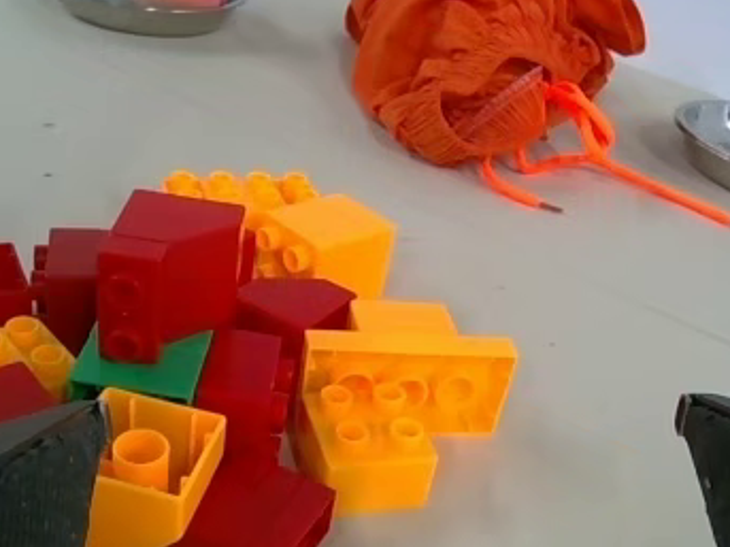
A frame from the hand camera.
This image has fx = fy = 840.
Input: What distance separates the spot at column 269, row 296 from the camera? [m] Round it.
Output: 0.24 m
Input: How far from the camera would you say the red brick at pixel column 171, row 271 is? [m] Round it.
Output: 0.20 m
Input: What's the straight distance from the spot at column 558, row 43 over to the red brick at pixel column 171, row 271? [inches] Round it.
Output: 13 in
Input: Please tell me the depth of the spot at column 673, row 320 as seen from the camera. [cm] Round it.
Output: 34 cm
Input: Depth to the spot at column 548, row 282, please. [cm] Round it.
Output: 35 cm
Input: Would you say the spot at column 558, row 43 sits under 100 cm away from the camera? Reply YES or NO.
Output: YES
